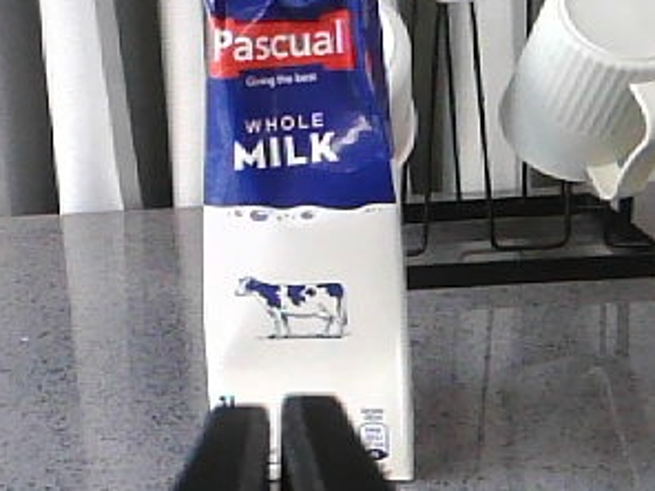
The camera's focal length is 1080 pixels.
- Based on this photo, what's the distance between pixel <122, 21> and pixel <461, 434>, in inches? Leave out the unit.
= 17.5
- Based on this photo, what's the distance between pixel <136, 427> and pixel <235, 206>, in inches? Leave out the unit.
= 5.5
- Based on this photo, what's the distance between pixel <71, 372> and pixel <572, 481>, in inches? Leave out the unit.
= 9.5
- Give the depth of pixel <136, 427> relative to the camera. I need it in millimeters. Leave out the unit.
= 465
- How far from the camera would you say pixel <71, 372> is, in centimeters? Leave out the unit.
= 52.1
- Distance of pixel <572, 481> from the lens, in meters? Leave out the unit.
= 0.410
